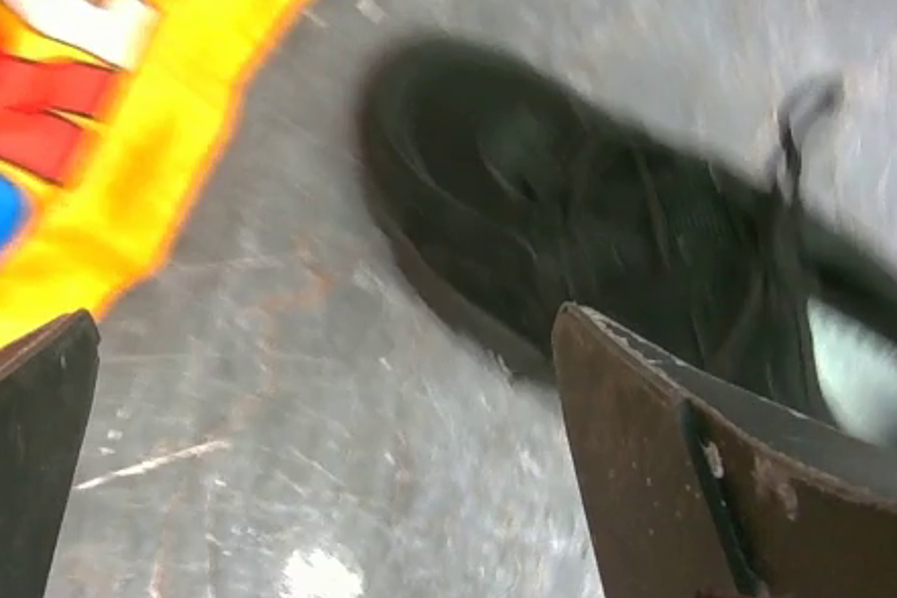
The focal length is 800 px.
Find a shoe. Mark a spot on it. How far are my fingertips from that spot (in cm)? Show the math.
Where the fingertips would meet: pixel (324, 328), depth ≈ 14.9 cm
Shoe: pixel (521, 200), depth ≈ 28.4 cm
Ahead = object depth - fingertip depth = 28.4 - 14.9 = 13.5 cm
Right of the fingertips ≈ 6.9 cm
Down from the fingertips ≈ -2.9 cm
Distance = sqrt(ahead^2 + right^2 + down^2) = sqrt(13.5^2 + 6.9^2 + (-2.9)^2) = 15.4 cm
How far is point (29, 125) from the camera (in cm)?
28.8
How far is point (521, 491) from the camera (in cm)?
33.1
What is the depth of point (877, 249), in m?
0.344
